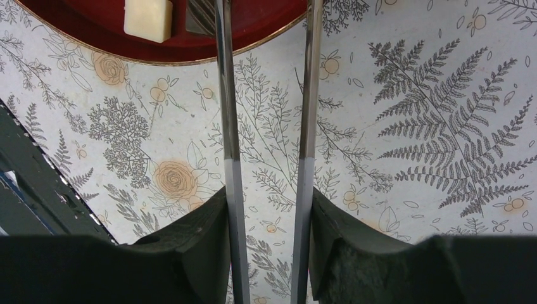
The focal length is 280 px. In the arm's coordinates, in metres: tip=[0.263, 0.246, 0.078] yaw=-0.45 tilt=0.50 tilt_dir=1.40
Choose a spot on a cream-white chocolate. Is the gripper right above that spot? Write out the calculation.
Cream-white chocolate: at (148, 12)
Where the gripper would land: (284, 142)
Offset right in the image ≈ -0.085 m
Offset up in the image ≈ 0.091 m
Image right, in the arm's axes = (cos(yaw), sin(yaw)) = (cos(-0.45), sin(-0.45)) = (0.900, -0.435)
Image up, in the arm's axes = (-sin(yaw), cos(yaw)) = (0.435, 0.900)
Move = offset right × image right + offset up × image up = -0.085 × (0.900, -0.435) + 0.091 × (0.435, 0.900) = (-0.037, 0.119) m
New position = tip + move = (0.263, 0.246) + (-0.037, 0.119) = (0.226, 0.365) m
Distance to move = √((-0.037)² + 0.119²) = 0.125 m
Lined up (within 0.02 m)? 0.125 ≥ 0.02, so no
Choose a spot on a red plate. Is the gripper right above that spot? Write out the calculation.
Red plate: at (88, 19)
Where the gripper would land: (284, 142)
Offset right in the image ≈ -0.139 m
Offset up in the image ≈ 0.090 m
Image right, in the arm's axes = (cos(yaw), sin(yaw)) = (cos(-0.45), sin(-0.45)) = (0.900, -0.435)
Image up, in the arm's axes = (-sin(yaw), cos(yaw)) = (0.435, 0.900)
Move = offset right × image right + offset up × image up = -0.139 × (0.900, -0.435) + 0.090 × (0.435, 0.900) = (-0.086, 0.141) m
New position = tip + move = (0.263, 0.246) + (-0.086, 0.141) = (0.177, 0.387) m
Distance to move = √((-0.086)² + 0.141²) = 0.165 m
Lined up (within 0.02 m)? 0.165 ≥ 0.02, so no
